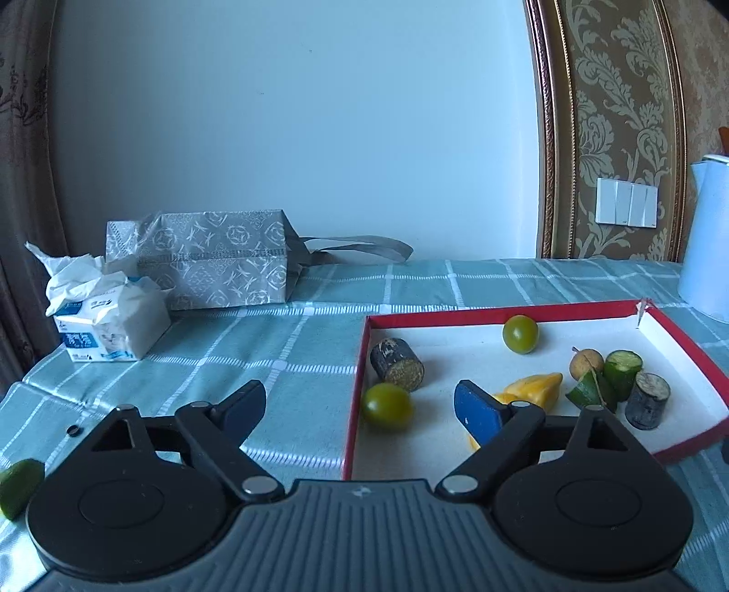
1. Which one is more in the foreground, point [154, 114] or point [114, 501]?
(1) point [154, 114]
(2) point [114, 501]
2
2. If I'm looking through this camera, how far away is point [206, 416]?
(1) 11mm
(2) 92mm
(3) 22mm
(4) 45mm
2
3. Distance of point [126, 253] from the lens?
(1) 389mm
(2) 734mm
1
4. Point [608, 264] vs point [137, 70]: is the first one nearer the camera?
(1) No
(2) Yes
2
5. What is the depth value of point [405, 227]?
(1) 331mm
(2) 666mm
2
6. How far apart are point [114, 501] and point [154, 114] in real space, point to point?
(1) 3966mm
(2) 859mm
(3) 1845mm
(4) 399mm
2
